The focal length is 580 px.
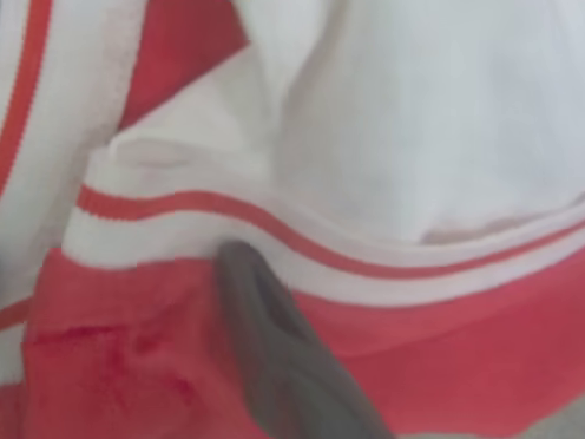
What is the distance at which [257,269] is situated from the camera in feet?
0.321

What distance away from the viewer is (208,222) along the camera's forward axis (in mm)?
101

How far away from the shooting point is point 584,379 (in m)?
0.160

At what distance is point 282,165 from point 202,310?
0.097 ft

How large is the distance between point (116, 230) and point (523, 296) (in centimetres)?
9.3

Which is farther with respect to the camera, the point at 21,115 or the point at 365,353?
the point at 365,353

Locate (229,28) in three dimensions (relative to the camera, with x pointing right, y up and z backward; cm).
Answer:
(-1.0, 3.1, -9.5)

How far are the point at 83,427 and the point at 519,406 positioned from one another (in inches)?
4.02

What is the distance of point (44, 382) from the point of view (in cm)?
9.3

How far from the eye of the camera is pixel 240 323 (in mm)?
91

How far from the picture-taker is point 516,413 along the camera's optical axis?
0.495ft

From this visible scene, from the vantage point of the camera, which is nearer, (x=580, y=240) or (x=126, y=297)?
(x=126, y=297)

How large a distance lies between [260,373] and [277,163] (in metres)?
0.035

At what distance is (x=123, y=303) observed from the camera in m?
0.097

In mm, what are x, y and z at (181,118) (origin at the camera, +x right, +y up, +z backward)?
(-18, 16, -92)

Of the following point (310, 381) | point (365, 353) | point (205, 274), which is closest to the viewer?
point (310, 381)

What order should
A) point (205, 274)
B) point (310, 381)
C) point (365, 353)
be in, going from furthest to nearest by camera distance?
1. point (365, 353)
2. point (205, 274)
3. point (310, 381)

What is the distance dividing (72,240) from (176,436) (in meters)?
0.045

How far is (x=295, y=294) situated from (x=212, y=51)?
0.047m

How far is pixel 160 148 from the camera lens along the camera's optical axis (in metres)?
0.092

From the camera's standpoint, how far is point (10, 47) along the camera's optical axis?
0.080 m

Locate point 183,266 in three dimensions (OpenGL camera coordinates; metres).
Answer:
(-0.019, -0.008, -0.102)
